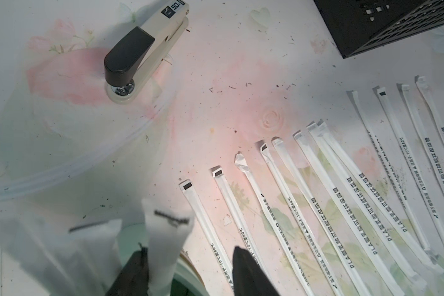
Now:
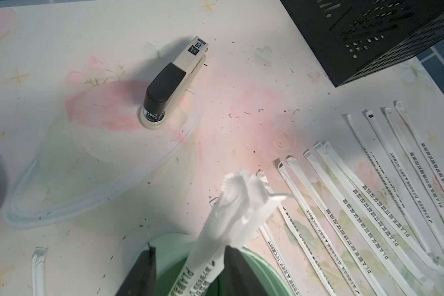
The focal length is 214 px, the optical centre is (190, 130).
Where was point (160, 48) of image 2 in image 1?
[136, 11]
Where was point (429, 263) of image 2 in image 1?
[425, 261]
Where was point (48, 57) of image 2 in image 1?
[9, 20]
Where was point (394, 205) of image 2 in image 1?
[394, 196]
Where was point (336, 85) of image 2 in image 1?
[344, 56]
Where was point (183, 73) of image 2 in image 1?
[152, 39]
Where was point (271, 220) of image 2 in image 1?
[246, 206]
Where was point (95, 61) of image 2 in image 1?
[60, 26]
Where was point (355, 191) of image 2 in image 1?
[349, 179]
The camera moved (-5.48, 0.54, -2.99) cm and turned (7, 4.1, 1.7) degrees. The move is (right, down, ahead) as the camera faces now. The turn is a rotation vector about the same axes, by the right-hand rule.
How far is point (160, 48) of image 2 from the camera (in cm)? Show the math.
Same point in image 1: (136, 11)
Lens distortion: small, but non-square pixels can throw off triangulation
Depth ≈ 34.4 cm
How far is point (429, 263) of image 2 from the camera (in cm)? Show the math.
Same point in image 1: (425, 261)
Lens distortion: small, but non-square pixels can throw off triangulation
Depth ≈ 31.9 cm
